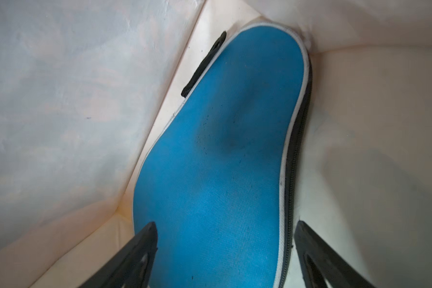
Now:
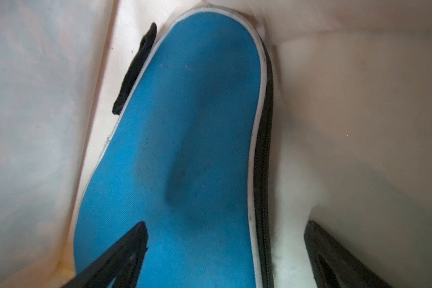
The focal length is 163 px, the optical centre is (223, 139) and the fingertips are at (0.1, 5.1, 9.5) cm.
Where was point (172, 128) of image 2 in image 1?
[228, 109]
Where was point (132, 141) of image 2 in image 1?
[194, 117]
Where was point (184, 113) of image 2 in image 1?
[240, 97]
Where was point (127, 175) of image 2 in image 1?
[187, 142]
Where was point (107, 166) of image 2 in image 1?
[171, 134]
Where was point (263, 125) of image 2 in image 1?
[300, 115]
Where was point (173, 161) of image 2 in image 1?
[226, 134]
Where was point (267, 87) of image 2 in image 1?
[307, 87]
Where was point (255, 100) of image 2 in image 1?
[296, 96]
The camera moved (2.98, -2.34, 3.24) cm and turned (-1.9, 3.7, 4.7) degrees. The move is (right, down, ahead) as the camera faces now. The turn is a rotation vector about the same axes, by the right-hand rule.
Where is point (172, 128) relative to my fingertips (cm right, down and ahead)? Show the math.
Same point in image 1: (228, 109)
Lens distortion: small
Without the rotation = (228, 109) rotated by (1.9, -3.7, -4.7) degrees = (215, 103)
Parallax in x = 215 - 172 = 43 px
Pixels from centre = 215 - 223 = -8 px
Depth = (focal length * move right - pixels from centre * move ahead) / parallax = (163 * 2.98 - (-8) * 3.24) / 43 = (485.74 - (-25.92)) / 43 = 511.66 / 43 = 11.9 cm
Right of the camera = (x - centre x) * depth / focal length = (172 - 223) * 11.9 / 163 = -3.7 cm
Down from the camera = (y - centre y) * depth / focal length = (128 - 139) * 11.9 / 163 = -0.8 cm
From the fingertips = (right, down, depth) - fingertips = (-3.7, -0.8, 11.9) - (0.1, 5.1, 9.5) = (-3.8, -5.9, 2.4) cm
Between the fingers? no
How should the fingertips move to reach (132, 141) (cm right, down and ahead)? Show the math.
Same point in image 1: (194, 117)
Lens distortion: small
Without the rotation = (194, 117) rotated by (1.9, -3.7, -4.7) degrees = (181, 114)
Parallax in x = 181 - 132 = 49 px
Pixels from centre = 181 - 223 = -42 px
Depth = (focal length * move right - pixels from centre * move ahead) / parallax = (163 * 2.98 - (-42) * 3.24) / 49 = (485.74 - (-136.08)) / 49 = 621.82 / 49 = 12.7 cm
Right of the camera = (x - centre x) * depth / focal length = (132 - 223) * 12.7 / 163 = -7.1 cm
Down from the camera = (y - centre y) * depth / focal length = (141 - 139) * 12.7 / 163 = 0.2 cm
From the fingertips = (right, down, depth) - fingertips = (-7.1, 0.2, 12.7) - (0.1, 5.1, 9.5) = (-7.2, -4.9, 3.2) cm
Between the fingers? no
